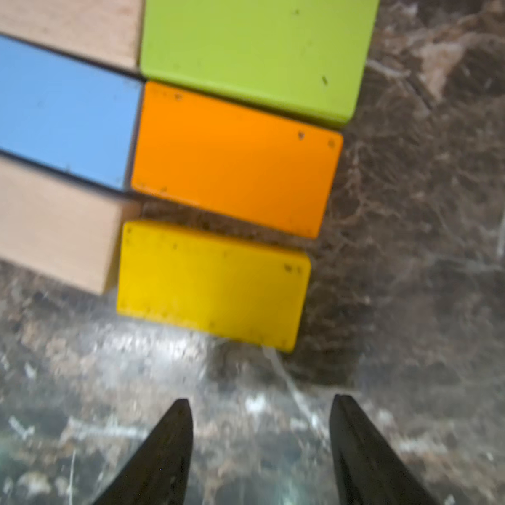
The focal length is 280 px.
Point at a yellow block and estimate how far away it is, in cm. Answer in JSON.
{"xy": [223, 286], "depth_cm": 8.9}
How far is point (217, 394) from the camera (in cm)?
11.2
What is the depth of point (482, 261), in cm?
9.6
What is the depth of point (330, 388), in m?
0.108
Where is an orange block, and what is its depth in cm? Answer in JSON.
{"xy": [226, 158], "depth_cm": 8.1}
